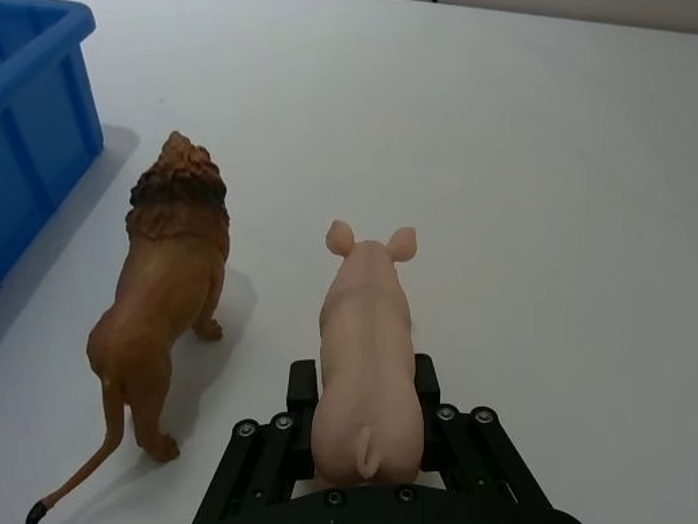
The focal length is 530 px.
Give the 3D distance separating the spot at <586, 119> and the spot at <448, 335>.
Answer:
209 millimetres.
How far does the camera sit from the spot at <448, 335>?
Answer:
215 millimetres.
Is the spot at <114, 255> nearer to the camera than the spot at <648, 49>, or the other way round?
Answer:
The spot at <114, 255>.
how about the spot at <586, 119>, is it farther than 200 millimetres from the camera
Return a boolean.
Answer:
True
